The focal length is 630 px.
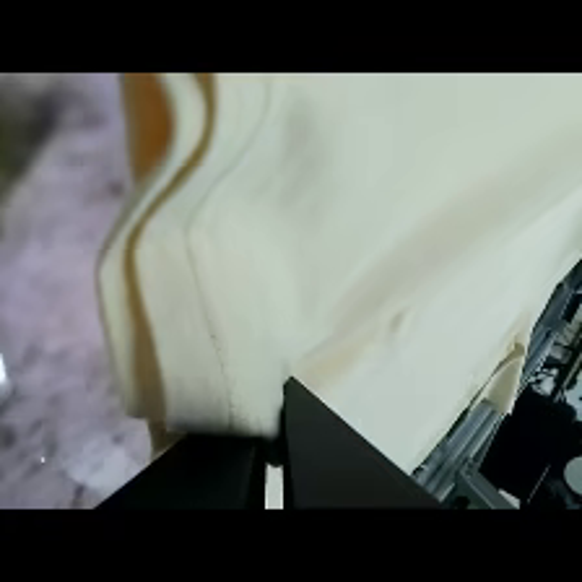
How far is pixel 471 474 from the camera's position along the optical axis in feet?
2.223

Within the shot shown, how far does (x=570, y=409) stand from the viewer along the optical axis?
78.7 centimetres

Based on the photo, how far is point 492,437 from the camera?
29.68 inches

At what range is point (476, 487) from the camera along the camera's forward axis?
661 mm

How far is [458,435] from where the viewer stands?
687mm
